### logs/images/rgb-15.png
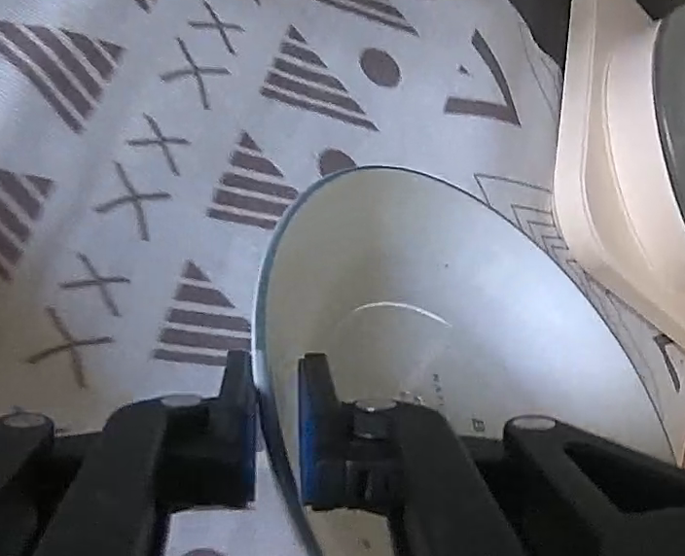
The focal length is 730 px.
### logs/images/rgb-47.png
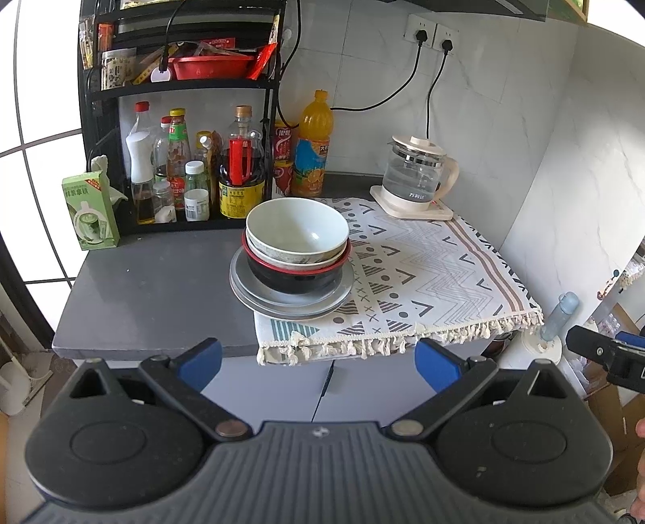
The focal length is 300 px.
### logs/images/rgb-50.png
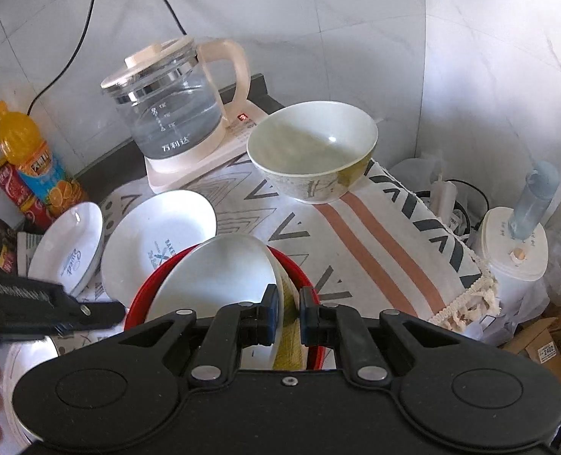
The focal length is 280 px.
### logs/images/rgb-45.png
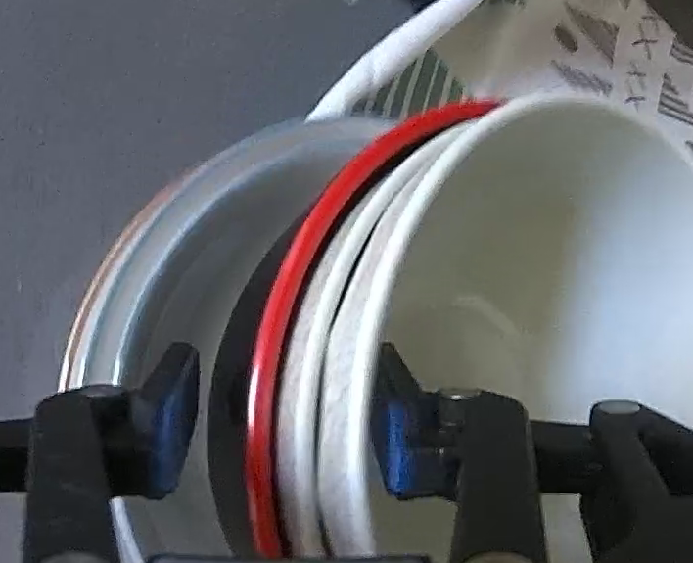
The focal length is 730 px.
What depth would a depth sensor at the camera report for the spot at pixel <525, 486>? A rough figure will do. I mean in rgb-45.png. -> 0.08 meters.
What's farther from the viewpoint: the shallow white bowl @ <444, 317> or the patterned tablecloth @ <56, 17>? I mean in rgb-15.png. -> The shallow white bowl.
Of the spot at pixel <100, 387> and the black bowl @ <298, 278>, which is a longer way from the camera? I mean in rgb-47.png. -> The black bowl @ <298, 278>.
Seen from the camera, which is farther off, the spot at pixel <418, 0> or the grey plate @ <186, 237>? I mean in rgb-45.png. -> The spot at pixel <418, 0>.
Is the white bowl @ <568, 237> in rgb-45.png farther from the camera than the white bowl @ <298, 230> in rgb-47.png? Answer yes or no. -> No.
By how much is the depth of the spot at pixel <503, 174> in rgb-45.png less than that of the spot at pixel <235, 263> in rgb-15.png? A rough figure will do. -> 0.03 meters.
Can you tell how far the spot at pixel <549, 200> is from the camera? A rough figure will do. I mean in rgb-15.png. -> 0.31 meters.
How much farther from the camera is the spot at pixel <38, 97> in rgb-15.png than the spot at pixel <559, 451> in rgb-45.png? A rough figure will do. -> 0.08 meters.
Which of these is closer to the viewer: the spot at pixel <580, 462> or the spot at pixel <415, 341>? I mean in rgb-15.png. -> The spot at pixel <580, 462>.
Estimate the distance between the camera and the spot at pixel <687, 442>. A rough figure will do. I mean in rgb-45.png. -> 0.09 meters.
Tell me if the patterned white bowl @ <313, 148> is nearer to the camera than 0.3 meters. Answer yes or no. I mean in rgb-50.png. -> No.
